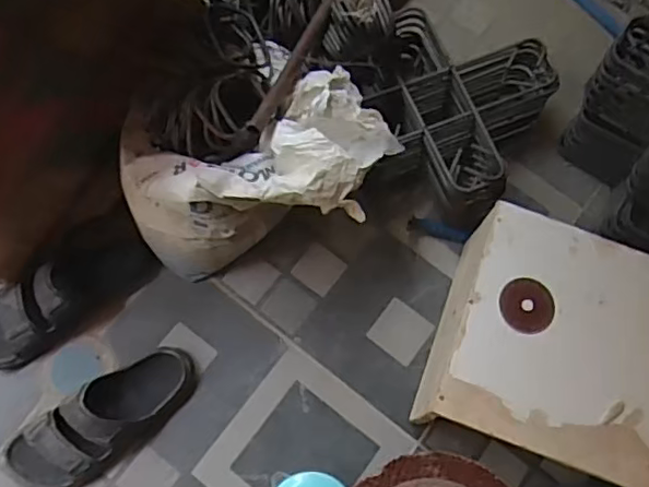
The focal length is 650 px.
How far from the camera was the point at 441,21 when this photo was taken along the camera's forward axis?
1.315m

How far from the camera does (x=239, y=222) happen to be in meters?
0.964

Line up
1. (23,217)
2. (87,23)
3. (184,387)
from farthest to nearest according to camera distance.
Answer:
(184,387)
(23,217)
(87,23)

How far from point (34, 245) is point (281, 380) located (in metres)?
0.444

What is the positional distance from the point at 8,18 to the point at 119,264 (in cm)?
44.0

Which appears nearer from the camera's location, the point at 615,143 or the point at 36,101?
the point at 36,101

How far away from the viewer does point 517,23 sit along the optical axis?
128.8cm

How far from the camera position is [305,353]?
1090mm

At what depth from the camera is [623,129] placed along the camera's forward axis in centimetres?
107.9

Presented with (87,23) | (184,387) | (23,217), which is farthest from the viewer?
(184,387)

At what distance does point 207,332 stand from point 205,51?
454 millimetres

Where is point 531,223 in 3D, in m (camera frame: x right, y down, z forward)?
(0.296, -0.029, 0.934)

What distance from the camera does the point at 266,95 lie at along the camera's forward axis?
0.919 meters

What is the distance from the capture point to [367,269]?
3.708 feet

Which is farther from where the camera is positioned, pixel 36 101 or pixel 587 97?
pixel 587 97

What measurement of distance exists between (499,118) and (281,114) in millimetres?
439

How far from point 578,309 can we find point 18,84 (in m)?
0.807

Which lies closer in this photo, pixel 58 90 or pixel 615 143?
pixel 58 90

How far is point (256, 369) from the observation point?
1079mm

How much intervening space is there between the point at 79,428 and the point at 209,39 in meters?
0.595

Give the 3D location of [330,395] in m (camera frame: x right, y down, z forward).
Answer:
(0.010, 0.251, 1.076)

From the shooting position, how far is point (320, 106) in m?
0.933

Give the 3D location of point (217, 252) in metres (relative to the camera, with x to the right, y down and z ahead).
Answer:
(-0.168, 0.015, 1.028)
